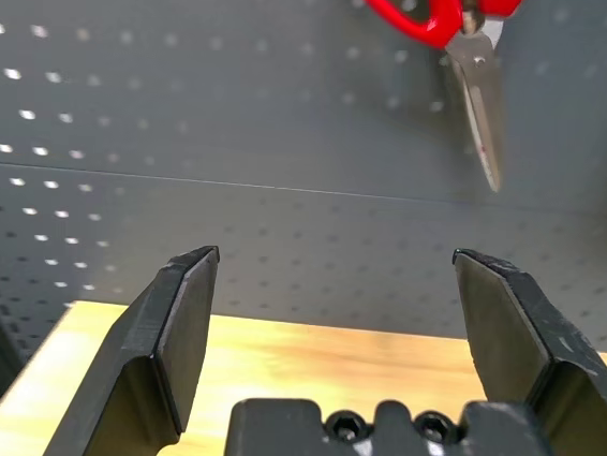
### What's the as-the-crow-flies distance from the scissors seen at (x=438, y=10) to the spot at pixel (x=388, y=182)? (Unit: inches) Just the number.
4.0

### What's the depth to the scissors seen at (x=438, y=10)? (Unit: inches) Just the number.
7.2

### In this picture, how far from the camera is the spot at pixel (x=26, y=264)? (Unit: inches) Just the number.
13.0

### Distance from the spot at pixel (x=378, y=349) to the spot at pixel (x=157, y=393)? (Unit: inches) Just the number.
10.3

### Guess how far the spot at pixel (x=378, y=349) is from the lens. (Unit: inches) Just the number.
12.7

